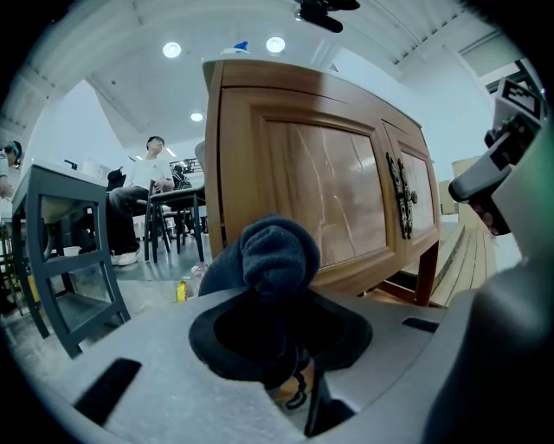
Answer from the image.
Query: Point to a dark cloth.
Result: (280, 251)
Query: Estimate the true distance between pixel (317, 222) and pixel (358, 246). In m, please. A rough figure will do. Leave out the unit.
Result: 0.07
